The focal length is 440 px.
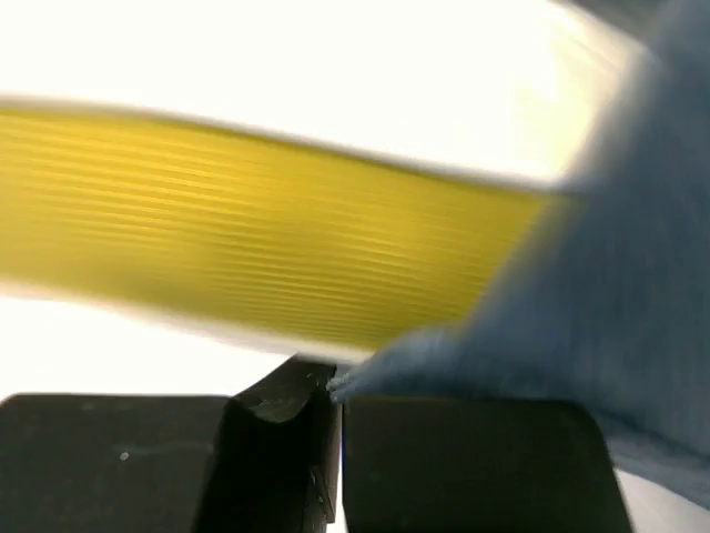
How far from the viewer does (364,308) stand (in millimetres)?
104

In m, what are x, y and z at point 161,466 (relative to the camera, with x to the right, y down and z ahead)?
(-0.014, 0.014, 0.030)

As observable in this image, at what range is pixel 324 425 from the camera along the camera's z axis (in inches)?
1.63

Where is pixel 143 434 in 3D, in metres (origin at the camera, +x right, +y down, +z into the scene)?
(-0.016, 0.013, 0.032)

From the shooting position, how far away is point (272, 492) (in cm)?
5.0

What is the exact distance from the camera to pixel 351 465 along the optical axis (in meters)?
0.03

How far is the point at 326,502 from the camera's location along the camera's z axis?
0.08 metres

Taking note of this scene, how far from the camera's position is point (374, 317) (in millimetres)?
104

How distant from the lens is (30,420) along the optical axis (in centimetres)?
3.2

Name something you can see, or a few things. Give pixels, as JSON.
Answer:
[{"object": "pillowcase", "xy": [599, 279]}]

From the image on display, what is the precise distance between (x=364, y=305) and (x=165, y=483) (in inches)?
2.97

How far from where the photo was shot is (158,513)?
0.093 feet

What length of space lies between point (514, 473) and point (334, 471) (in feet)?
0.10

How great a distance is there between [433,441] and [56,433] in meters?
0.03

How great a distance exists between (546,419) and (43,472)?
0.119 ft
